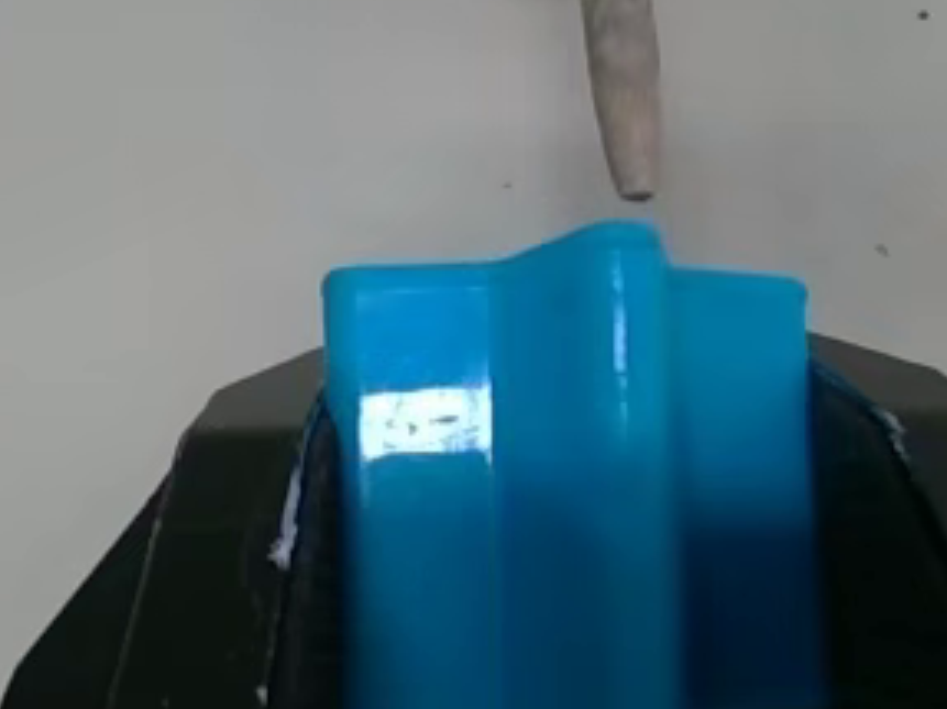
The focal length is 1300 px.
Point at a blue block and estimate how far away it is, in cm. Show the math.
Location: (572, 420)
Endpoints: (346, 491), (810, 467)
Span in the image = √((810 − 346)² + (491 − 467)²) = 465 px
True span ≈ 2.9 cm
Depth = focal length × true span / span in the image = 1300 × 2.9 / 465 = 8.1 cm
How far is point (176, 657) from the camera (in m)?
0.063
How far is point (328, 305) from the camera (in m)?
0.086
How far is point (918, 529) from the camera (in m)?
0.068
